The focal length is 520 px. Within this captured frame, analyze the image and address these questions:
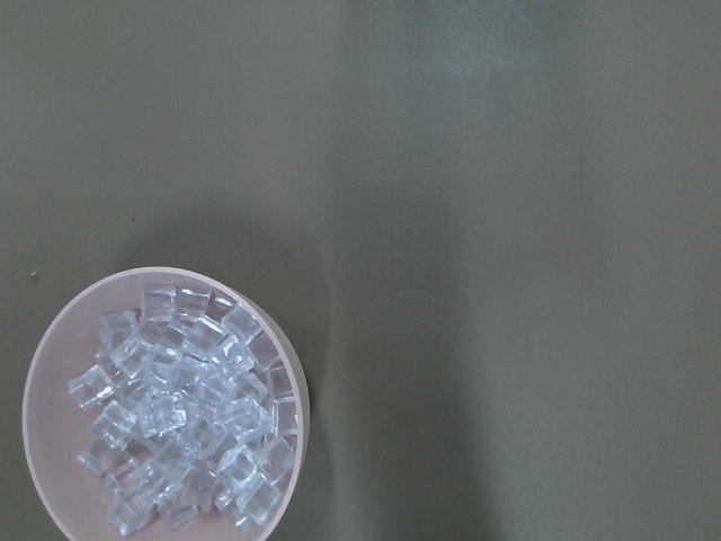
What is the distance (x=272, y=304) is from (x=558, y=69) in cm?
28.0

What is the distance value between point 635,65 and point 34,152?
504 mm

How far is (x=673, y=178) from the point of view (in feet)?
1.179

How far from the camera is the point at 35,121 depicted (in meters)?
0.473

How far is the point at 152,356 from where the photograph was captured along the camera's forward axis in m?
0.372

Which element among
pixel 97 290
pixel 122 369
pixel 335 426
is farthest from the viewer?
pixel 335 426

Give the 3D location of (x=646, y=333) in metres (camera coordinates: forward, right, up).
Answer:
(0.360, 0.196, -0.044)

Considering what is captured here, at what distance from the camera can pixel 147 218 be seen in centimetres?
44.5

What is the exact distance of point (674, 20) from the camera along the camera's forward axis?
1.192 feet

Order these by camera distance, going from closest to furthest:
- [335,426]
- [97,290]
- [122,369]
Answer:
[97,290], [122,369], [335,426]

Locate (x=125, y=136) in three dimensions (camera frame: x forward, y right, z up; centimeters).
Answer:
(45.3, -20.5, 11.5)

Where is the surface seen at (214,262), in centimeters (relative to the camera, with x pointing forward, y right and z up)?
(43.1, -12.2, 0.6)

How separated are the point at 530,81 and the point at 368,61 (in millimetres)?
124

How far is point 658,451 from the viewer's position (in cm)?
35.5

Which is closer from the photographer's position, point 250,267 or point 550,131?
point 550,131

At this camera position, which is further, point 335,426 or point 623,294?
point 335,426

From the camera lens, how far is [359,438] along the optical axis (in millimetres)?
400

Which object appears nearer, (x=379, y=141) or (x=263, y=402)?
(x=263, y=402)

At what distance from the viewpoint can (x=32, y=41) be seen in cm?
47.8

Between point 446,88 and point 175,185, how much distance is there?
0.236 metres

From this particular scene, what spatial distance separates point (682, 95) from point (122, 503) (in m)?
0.486

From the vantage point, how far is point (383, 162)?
40.3 cm

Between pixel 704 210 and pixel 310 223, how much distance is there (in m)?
0.281
